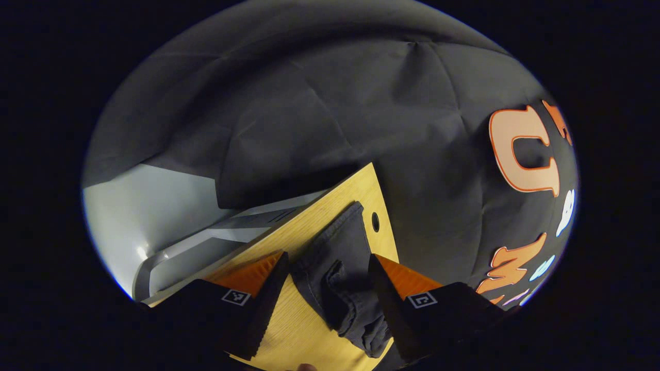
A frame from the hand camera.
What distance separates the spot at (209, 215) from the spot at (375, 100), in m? About 0.917m.
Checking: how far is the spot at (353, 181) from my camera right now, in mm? About 378mm.
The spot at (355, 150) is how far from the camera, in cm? About 56.9cm.
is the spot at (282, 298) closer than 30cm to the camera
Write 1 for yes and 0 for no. 1
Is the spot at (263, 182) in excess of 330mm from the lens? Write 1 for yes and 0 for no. 1
